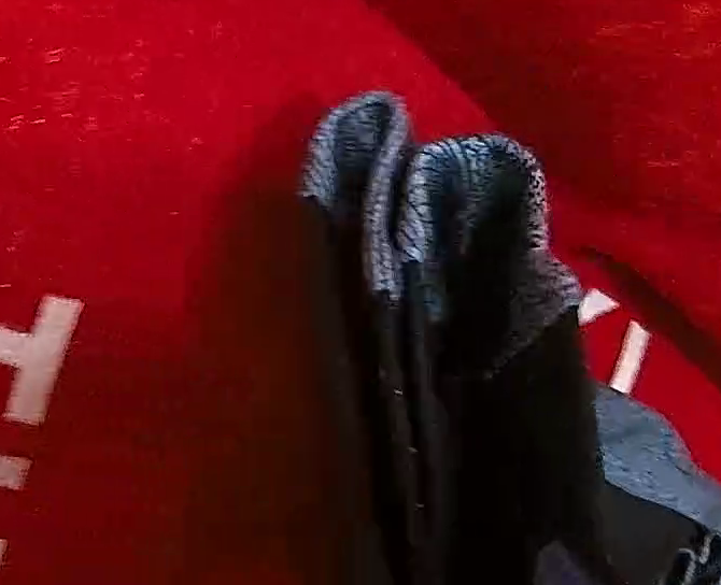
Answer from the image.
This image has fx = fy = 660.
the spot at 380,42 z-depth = 21.4 centimeters
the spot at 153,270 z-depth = 17.6 centimeters
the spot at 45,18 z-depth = 15.2 centimeters
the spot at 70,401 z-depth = 16.3 centimeters
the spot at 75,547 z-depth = 16.5 centimeters
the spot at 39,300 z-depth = 15.7 centimeters
